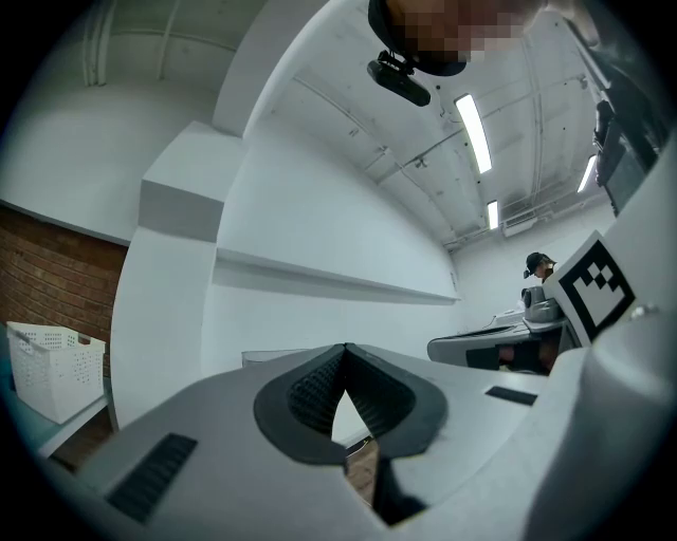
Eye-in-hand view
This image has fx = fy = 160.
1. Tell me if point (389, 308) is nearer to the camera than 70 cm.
no
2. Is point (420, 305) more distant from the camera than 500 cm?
no
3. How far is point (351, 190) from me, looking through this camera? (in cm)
162.3 cm.
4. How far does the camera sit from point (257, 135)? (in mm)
Somewhere near 997 mm.
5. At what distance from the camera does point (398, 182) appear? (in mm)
Point (398, 182) sits about 2172 mm away.
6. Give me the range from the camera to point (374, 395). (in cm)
Approximately 7.5 cm.
